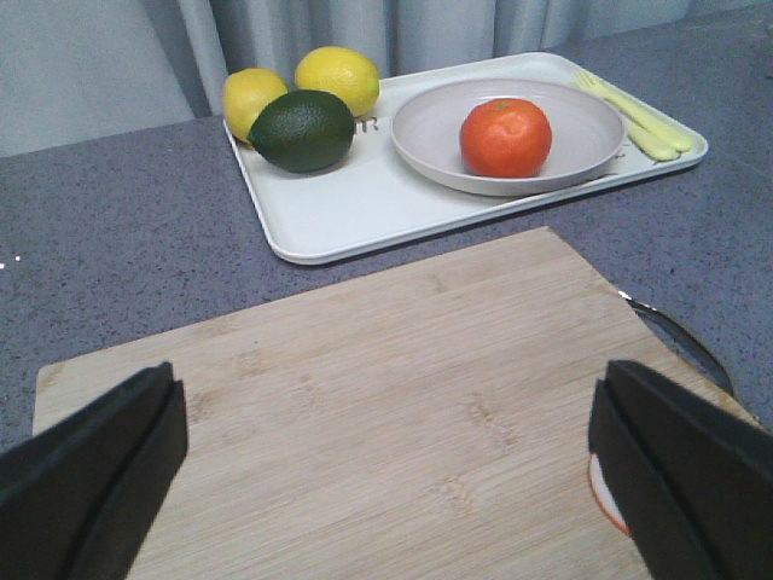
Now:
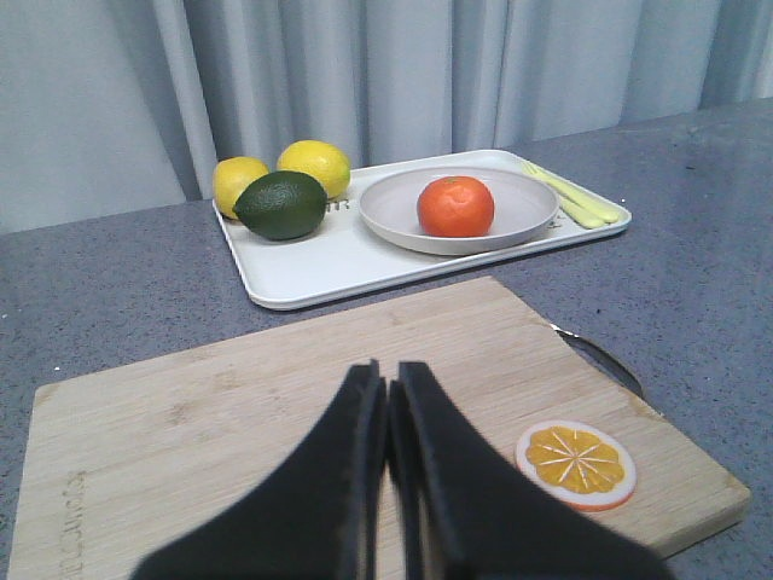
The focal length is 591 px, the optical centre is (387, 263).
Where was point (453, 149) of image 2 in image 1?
[495, 50]
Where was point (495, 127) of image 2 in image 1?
[544, 21]
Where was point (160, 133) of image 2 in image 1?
[159, 38]
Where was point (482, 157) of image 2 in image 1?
[530, 63]
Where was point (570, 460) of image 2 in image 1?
hidden
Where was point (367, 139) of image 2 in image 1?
[396, 38]
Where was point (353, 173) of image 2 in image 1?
[382, 84]
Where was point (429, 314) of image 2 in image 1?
[478, 278]
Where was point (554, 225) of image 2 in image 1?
[618, 155]
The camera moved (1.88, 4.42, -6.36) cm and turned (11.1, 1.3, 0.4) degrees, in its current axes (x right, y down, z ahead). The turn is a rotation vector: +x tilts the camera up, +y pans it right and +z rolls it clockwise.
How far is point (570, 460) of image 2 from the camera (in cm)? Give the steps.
Match in image 1: hidden, so can't triangulate
Depth: about 30.3 cm
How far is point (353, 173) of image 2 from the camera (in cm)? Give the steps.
Match in image 1: (382, 84)
Lens distortion: small
Corrected for the turn = (382, 84) rotated by (-11.1, -1.3, -0.4) degrees = (368, 204)
Parallax in y = 204 - 173 = 31 px
Pixels from centre = 204 - 263 = -59 px
Depth = (focal length * move down - pixels from centre * move ahead) / parallax = (591 * 4.42 - (-59) * (-6.36)) / 31 = (2612.22 - 375.24) / 31 = 2236.98 / 31 = 72.2 cm
